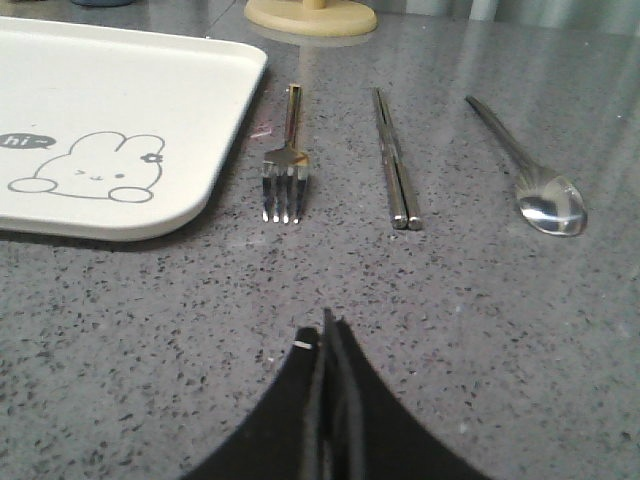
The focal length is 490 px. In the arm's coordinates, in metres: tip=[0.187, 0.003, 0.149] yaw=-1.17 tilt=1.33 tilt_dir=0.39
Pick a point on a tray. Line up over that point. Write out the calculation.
Tray: pixel (121, 120)
Where the gripper would land: (323, 466)
Error right in the image: about -0.121 m
Error up in the image: about 0.209 m
Image right, in the arm's axes = (cos(yaw), sin(yaw)) = (cos(-1.17), sin(-1.17)) = (0.390, -0.921)
Image up, in the arm's axes = (-sin(yaw), cos(yaw)) = (0.921, 0.390)
Move = error right * image right + error up * image up = -0.121 * (0.390, -0.921) + 0.209 * (0.921, 0.390) = (0.145, 0.193) m
Goal = tip + move = (0.187, 0.003) + (0.145, 0.193) = (0.332, 0.196) m
Distance to move = sqrt(0.145^2 + 0.193^2) = 0.241 m
Lined up already (within 0.02 m)? 0.241 >= 0.02, so no
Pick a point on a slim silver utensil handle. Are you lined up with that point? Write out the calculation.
Slim silver utensil handle: pixel (523, 159)
Where the gripper would land: (323, 466)
Error right in the image: about 0.125 m
Error up in the image: about 0.195 m
Image right, in the arm's axes = (cos(yaw), sin(yaw)) = (cos(-1.17), sin(-1.17)) = (0.390, -0.921)
Image up, in the arm's axes = (-sin(yaw), cos(yaw)) = (0.921, 0.390)
Move = error right * image right + error up * image up = 0.125 * (0.390, -0.921) + 0.195 * (0.921, 0.390) = (0.228, -0.039) m
Goal = tip + move = (0.187, 0.003) + (0.228, -0.039) = (0.415, -0.036) m
Distance to move = sqrt(0.228^2 + (-0.039)^2) = 0.231 m
Lined up (within 0.02 m)? 0.231 >= 0.02, so no
